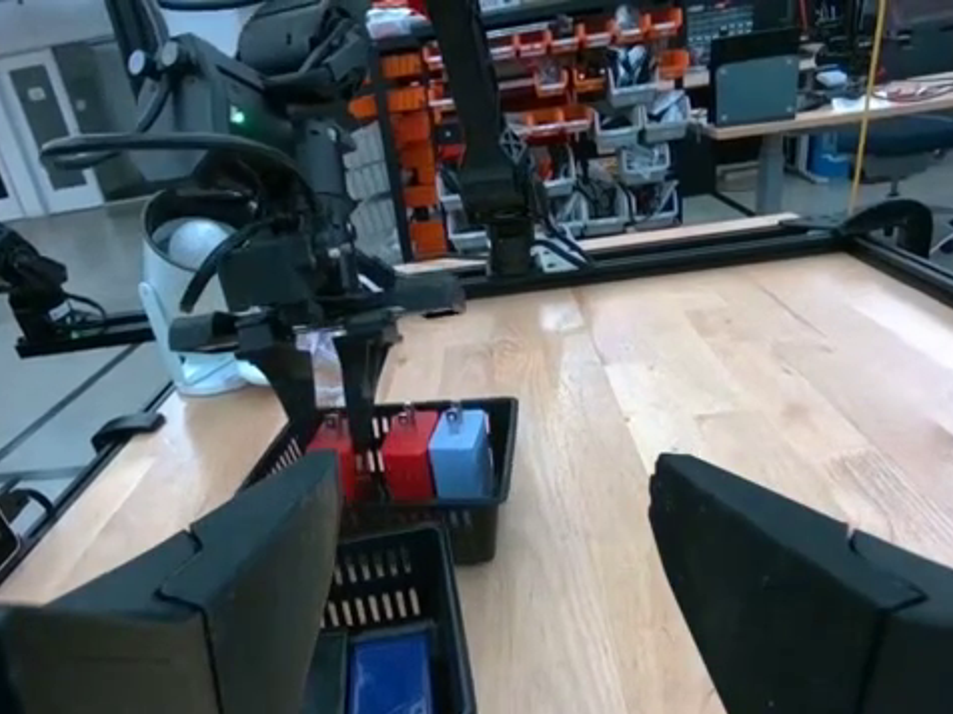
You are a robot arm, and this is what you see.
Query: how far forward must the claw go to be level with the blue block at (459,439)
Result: The approach-axis offset between the TCP and the blue block at (459,439) is 23.9 cm.
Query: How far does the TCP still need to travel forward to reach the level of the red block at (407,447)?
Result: For the fingertips to be even with the red block at (407,447), the arm must advance 24.0 cm.
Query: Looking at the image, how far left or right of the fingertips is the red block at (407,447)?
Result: The left-right offset of the red block at (407,447) with respect to the end effector is 2.5 cm to the left.
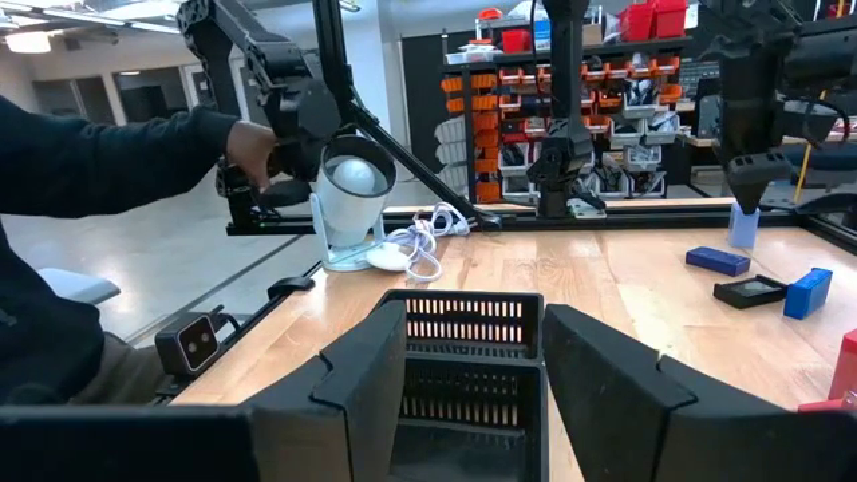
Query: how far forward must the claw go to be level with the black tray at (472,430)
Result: The approach-axis offset between the TCP and the black tray at (472,430) is 15.6 cm.
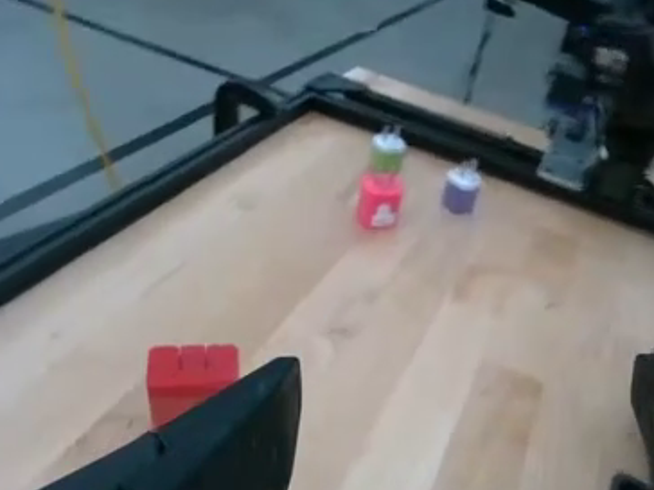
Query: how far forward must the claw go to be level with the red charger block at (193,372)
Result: The approach-axis offset between the TCP and the red charger block at (193,372) is 16.9 cm.
